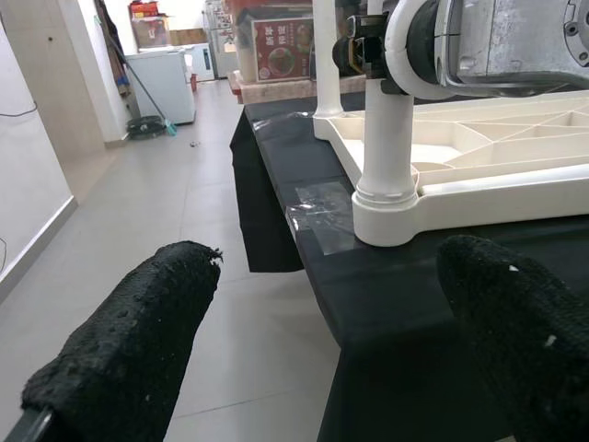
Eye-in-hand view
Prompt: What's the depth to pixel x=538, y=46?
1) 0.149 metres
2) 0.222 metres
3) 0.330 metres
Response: 1)

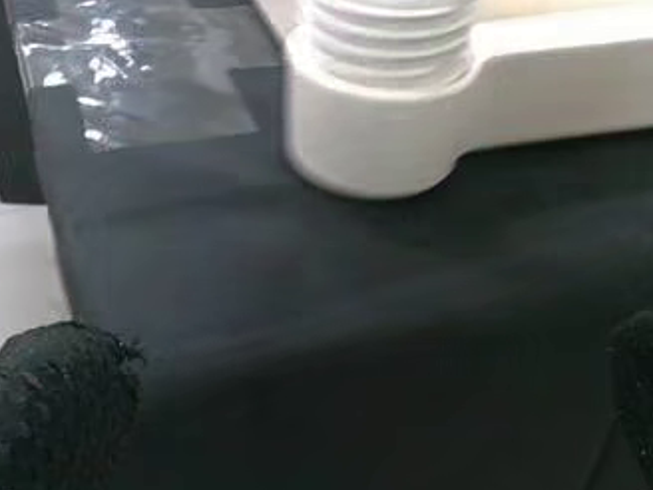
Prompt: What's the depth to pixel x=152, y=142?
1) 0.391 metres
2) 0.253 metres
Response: 2)

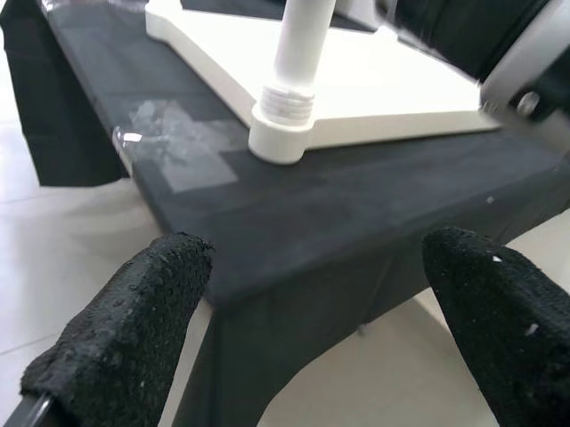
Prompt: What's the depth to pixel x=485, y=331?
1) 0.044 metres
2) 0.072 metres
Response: 2)

